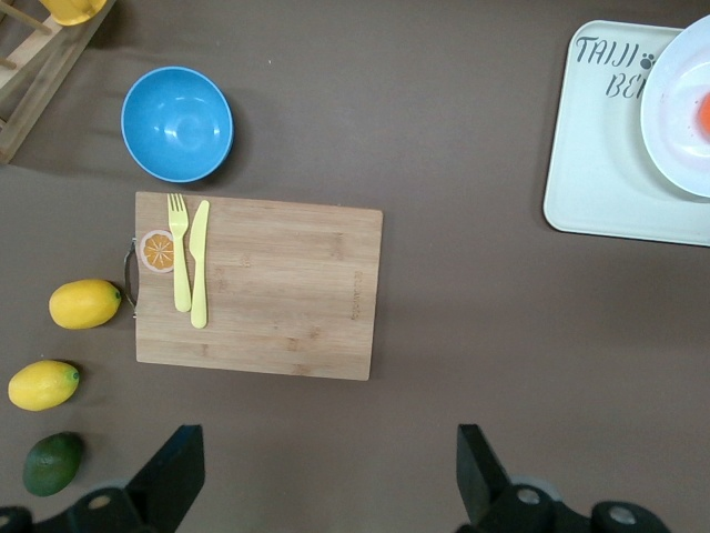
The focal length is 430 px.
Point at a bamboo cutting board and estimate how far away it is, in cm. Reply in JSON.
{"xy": [292, 267], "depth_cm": 57.8}
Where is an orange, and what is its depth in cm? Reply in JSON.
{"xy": [156, 244], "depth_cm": 57.3}
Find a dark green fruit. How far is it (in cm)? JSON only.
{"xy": [52, 461], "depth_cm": 58.2}
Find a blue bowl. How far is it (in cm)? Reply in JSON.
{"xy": [175, 116], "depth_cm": 54.6}
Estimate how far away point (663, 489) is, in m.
0.632
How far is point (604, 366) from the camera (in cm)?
60.6
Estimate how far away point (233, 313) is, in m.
0.588
